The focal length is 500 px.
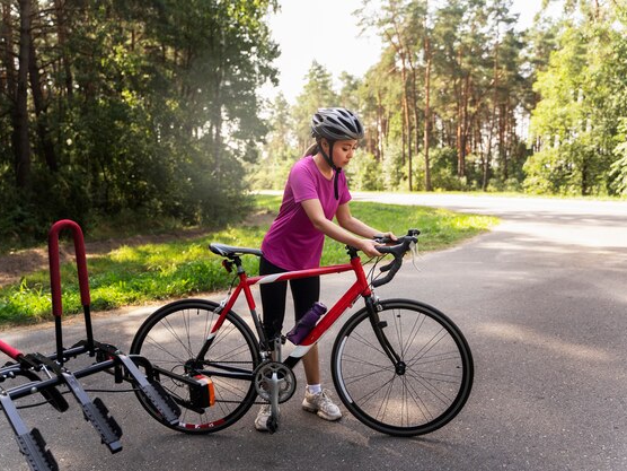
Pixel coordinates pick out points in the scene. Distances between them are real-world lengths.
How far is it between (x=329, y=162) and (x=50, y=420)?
2633 millimetres

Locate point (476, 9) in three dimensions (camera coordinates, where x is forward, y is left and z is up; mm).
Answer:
(37643, -12312, 17038)

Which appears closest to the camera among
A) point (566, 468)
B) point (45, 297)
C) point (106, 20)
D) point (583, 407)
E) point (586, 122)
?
point (566, 468)

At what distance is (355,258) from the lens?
3204 mm

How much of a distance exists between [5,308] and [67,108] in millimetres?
11374

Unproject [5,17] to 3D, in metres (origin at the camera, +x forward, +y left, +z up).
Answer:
(15.38, 9.42, 6.65)

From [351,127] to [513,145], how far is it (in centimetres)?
5240

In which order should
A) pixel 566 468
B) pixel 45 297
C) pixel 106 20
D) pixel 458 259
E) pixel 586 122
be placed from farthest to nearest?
pixel 586 122 → pixel 106 20 → pixel 458 259 → pixel 45 297 → pixel 566 468

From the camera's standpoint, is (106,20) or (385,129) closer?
(106,20)

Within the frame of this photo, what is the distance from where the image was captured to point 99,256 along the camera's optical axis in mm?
12177

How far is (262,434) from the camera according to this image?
10.8ft

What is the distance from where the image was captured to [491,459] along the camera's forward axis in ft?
9.63

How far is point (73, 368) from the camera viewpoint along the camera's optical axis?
4.49 meters

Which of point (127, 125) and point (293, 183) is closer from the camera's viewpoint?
point (293, 183)

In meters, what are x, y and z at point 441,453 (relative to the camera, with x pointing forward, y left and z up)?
(3.01, -0.77, -1.31)

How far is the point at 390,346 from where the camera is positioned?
334 centimetres

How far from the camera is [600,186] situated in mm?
30629

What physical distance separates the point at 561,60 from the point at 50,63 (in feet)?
94.3

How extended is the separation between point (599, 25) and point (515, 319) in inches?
1128

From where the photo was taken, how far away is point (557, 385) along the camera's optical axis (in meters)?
3.92

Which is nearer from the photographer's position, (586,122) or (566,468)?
(566,468)

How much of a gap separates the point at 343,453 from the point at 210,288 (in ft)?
15.8

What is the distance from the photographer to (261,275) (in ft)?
11.0
